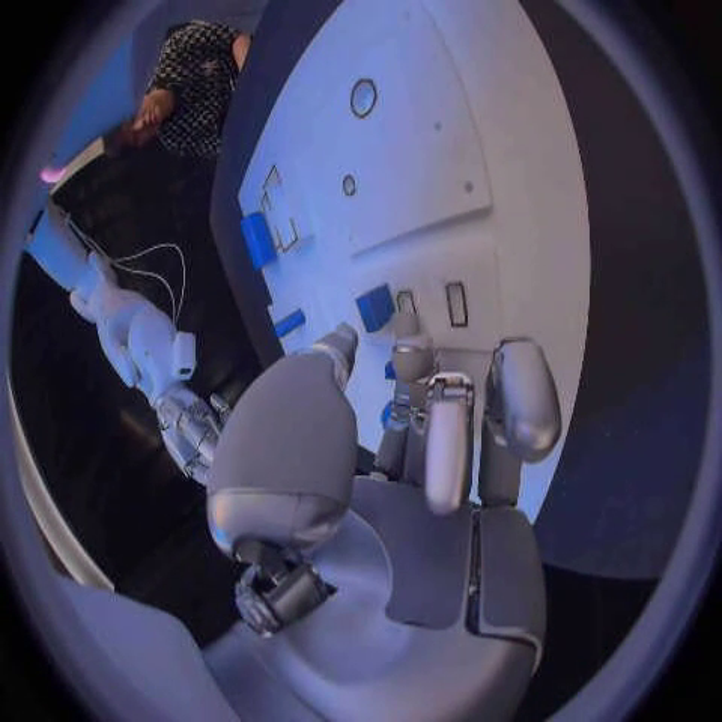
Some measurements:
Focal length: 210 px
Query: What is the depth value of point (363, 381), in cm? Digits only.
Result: 23.2
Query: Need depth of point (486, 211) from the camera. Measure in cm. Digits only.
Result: 8.5
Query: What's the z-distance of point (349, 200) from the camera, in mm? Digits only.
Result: 132
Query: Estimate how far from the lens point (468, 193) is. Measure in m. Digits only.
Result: 0.083
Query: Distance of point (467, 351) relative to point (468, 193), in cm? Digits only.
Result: 7.8
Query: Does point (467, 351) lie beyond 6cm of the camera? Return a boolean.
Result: True
